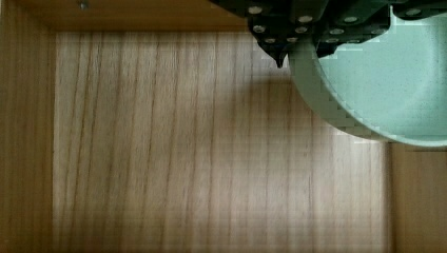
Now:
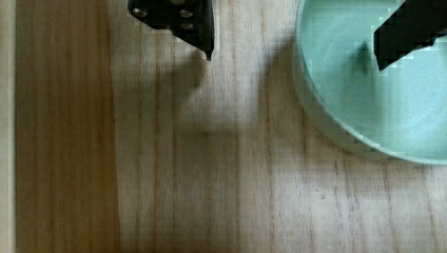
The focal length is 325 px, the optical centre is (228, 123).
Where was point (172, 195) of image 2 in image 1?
[84, 201]
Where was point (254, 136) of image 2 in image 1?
[138, 171]
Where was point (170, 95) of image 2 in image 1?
[89, 140]
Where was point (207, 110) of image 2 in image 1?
[111, 151]
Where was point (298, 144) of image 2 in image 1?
[163, 178]
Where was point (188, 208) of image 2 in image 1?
[93, 209]
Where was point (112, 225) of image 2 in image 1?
[46, 215]
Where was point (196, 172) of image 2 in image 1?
[100, 188]
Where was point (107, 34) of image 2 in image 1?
[52, 96]
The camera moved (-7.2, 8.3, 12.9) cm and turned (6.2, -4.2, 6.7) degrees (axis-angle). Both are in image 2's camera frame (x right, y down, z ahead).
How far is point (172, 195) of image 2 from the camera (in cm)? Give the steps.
In image 1: (84, 201)
Lens distortion: small
With the camera's turn undone = (84, 201) rotated by (-6.2, 4.2, -6.7) degrees = (119, 252)
Parallax in y = 252 − 195 = 57 px
Pixels from centre = 252 − 123 = 129 px
Depth = (focal length × move down − pixels from centre × move ahead) / parallax = (325 × 8.3 − 129 × 12.9) / 57 = (2697.5 − 1664.1) / 57 = 1033.4 / 57 = 18.1 cm
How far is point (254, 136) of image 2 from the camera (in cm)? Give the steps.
In image 1: (138, 171)
Lens distortion: small
With the camera's turn undone = (138, 171) rotated by (-6.2, 4.2, -6.7) degrees = (170, 215)
Parallax in x = 170 − 254 = -84 px
Pixels from centre = 170 − 228 = -58 px
Depth = (focal length × move right − pixels from centre × move ahead) / parallax = (325 × (-7.2) − (-58) × 12.9) / (-84) = (-2340 − (-748.2)) / (-84) = -1591.8 / (-84) = 18.9 cm
